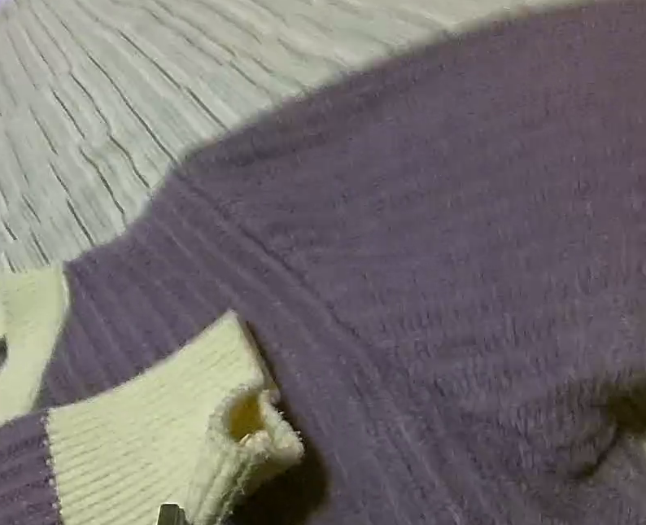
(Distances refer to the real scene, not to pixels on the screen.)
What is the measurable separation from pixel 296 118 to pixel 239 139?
25 millimetres

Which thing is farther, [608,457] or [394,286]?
[394,286]

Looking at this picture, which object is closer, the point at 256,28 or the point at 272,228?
the point at 272,228

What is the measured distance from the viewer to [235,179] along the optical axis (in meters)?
0.22

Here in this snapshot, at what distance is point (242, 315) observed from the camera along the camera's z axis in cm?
18.3

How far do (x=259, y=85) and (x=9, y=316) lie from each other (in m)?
0.15

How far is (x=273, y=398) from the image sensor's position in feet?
0.51

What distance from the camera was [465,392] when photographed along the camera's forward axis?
13.4 centimetres

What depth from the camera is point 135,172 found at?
26.0cm

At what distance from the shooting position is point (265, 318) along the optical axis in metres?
0.18

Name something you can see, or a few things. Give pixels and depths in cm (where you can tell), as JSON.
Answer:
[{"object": "cream sleeve cuff", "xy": [171, 428], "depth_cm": 16.2}, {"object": "cardigan", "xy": [488, 265]}]

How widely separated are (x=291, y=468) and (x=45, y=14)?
578 mm

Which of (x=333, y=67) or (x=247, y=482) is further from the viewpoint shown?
(x=333, y=67)

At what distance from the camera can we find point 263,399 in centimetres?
15.3

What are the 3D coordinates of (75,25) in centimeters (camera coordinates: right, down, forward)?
(-19.9, -21.2, 46.5)

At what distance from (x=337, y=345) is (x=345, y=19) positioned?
0.516 ft

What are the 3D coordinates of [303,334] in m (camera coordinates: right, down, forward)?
(-0.006, 0.020, 0.168)

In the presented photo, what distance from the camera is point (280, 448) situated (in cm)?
13.9
